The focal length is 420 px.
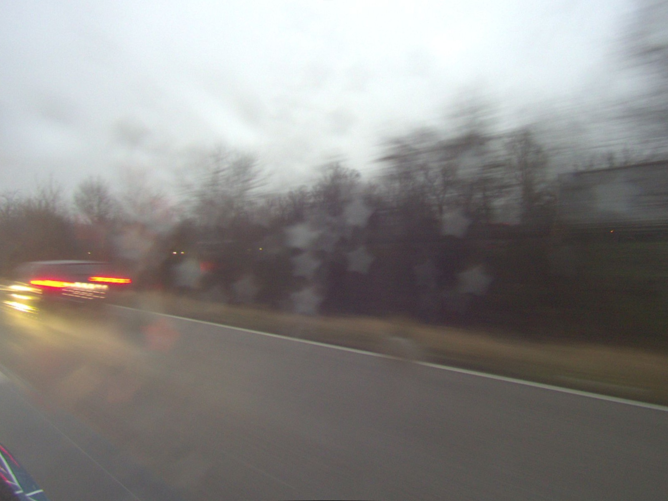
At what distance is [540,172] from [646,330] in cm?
378

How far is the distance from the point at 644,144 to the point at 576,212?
2.18 m

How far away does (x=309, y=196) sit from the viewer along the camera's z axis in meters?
14.0

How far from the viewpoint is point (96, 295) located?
7633 mm

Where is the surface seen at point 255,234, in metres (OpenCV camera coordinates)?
(-2.78, -0.54, 14.75)

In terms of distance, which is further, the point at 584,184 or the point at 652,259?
the point at 584,184

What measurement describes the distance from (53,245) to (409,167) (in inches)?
1271

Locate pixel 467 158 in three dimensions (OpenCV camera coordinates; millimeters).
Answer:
(3491, -2335, 10900)

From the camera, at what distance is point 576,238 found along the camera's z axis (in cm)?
847

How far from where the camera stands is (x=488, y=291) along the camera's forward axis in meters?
9.77

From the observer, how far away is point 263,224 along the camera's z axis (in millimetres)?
15016

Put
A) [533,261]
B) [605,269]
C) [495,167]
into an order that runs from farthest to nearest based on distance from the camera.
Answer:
[495,167], [533,261], [605,269]

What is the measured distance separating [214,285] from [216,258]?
3.73 feet

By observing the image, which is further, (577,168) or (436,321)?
(436,321)

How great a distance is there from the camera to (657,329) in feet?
25.4

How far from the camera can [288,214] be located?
44.7 feet

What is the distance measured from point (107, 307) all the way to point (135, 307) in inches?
19.8

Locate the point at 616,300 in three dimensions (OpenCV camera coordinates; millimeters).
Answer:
(5533, 956, 8223)

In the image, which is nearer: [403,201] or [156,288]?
[156,288]

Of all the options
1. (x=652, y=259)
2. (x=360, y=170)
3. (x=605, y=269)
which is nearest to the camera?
(x=652, y=259)

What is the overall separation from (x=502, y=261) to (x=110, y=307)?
834cm

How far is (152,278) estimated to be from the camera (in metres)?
8.30

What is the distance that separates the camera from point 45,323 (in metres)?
8.81
